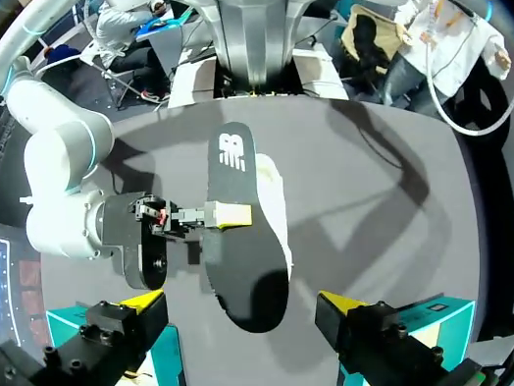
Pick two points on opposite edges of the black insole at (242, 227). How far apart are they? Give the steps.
True size: about 7.3 cm
Edges: (203, 239), (267, 221)
Apparent size = sqrt((267 - 203)^2 + (239 - 221)^2) = 66 px
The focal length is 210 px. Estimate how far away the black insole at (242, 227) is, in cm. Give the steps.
Distance from the camera = focal length * true size / apparent size = 210 * 7.3 / 66 = 23.2 cm
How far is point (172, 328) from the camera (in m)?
0.415
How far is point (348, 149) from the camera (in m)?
0.483
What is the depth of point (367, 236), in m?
0.443
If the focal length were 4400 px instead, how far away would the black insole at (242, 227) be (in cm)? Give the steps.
Distance from the camera = focal length * true size / apparent size = 4400 * 7.3 / 66 = 486.7 cm
